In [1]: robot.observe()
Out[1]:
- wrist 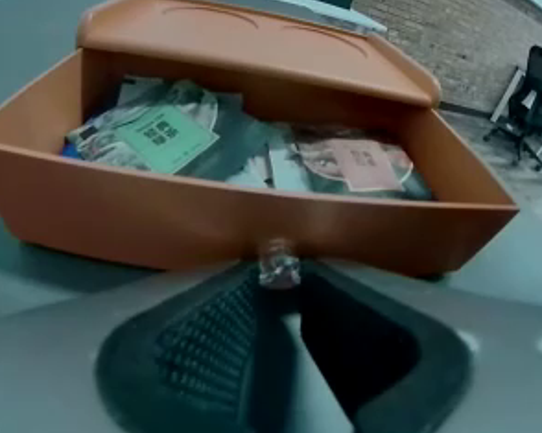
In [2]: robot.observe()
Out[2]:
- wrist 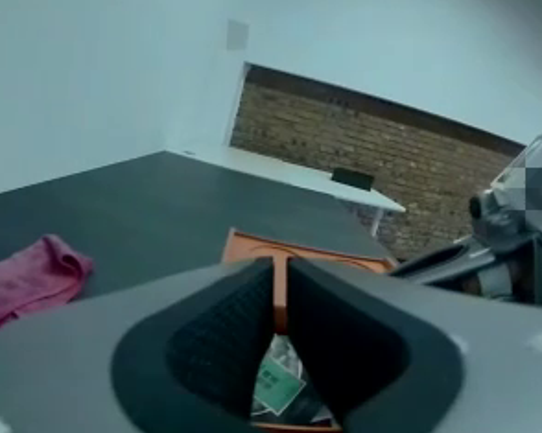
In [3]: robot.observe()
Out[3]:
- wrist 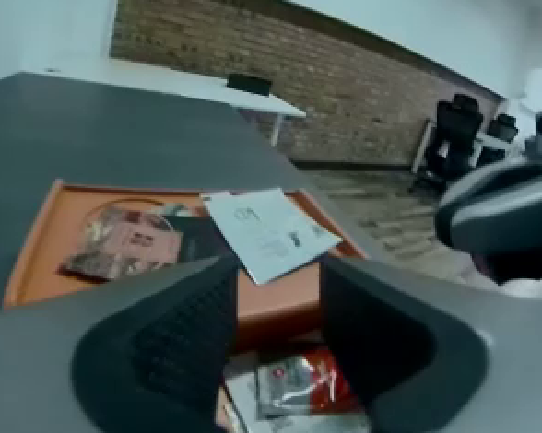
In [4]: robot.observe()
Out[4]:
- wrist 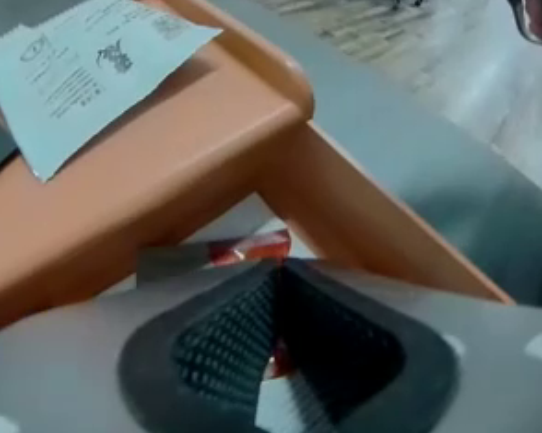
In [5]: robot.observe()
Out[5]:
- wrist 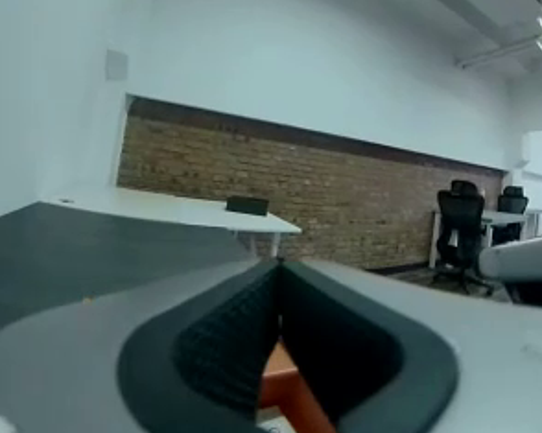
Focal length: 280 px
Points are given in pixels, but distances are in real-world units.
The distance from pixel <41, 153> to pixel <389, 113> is one hundred one inches.
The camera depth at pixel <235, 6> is sixty-three inches.
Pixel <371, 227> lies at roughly one hundred four inches from the camera.
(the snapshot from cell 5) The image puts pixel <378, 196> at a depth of one hundred three inches.
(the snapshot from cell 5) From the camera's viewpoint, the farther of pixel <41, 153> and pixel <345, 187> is pixel <345, 187>.
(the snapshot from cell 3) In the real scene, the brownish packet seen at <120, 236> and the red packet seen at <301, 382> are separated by six inches, point to point.
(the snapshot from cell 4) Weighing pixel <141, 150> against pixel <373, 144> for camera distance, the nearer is pixel <141, 150>.
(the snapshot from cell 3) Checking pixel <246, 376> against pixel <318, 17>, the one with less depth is pixel <246, 376>.
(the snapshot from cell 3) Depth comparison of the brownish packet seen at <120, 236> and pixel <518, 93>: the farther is pixel <518, 93>.
